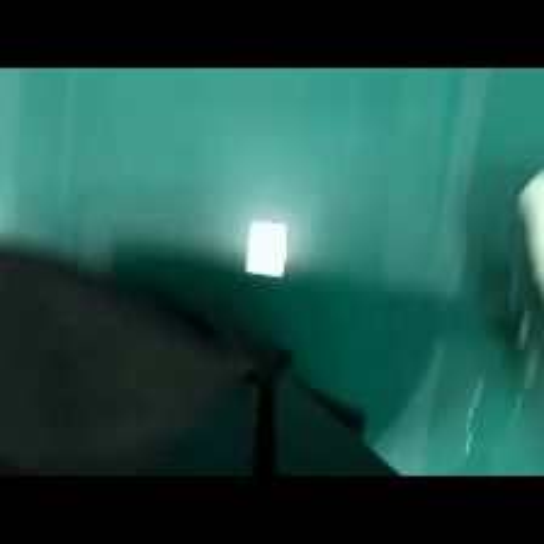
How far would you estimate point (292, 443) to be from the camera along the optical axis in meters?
0.12

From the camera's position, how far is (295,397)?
0.14 meters

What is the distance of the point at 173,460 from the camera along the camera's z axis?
0.11 m

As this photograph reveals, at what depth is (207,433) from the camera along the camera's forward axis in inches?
4.78

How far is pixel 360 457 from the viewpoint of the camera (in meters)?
0.11

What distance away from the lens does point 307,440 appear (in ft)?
0.39

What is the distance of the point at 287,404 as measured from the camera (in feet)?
0.46
